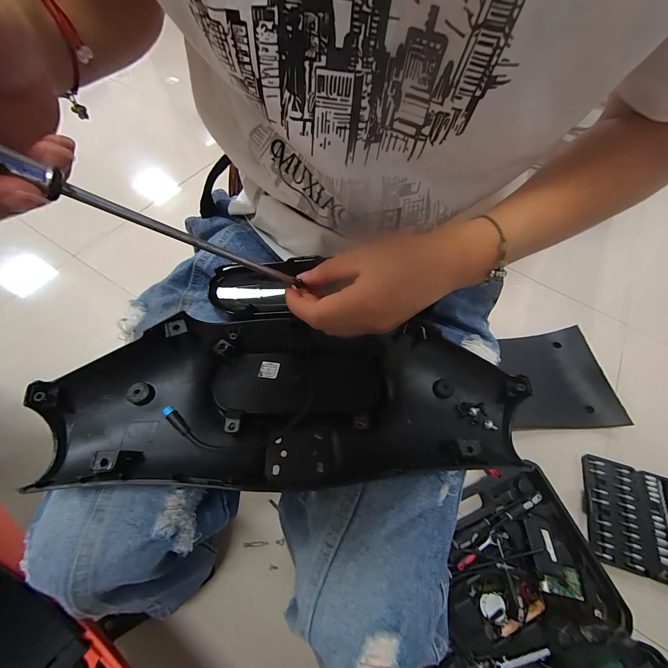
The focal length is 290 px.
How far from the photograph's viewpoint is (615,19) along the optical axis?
5.70 inches

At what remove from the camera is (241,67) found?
18.1 cm

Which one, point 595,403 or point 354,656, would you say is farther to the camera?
point 595,403

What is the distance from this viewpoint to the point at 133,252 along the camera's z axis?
903mm

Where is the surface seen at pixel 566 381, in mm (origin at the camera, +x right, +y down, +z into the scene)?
(663, 137, 841)

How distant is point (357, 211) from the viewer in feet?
0.795

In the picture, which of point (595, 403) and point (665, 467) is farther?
point (665, 467)

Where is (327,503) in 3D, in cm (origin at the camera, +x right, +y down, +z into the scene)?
(-0.5, 14.1, 24.5)

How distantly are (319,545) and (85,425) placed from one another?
0.211 metres

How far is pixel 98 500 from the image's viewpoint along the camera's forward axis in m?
0.219

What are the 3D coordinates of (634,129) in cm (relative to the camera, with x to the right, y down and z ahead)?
(22.7, -15.5, 22.3)

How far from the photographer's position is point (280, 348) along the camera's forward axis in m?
0.298

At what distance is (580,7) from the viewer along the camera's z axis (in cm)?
14.3

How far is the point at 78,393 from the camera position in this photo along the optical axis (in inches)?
9.28

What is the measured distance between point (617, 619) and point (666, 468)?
2.987 ft

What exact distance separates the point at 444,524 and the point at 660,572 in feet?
2.636

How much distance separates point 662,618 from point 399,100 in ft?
3.920

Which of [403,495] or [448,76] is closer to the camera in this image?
[448,76]

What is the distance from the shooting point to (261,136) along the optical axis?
26.6 centimetres

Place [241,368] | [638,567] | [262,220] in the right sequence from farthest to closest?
[638,567]
[262,220]
[241,368]

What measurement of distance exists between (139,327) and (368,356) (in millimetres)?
231

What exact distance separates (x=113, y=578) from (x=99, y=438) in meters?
0.105

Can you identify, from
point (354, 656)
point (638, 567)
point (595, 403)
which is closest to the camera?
point (354, 656)
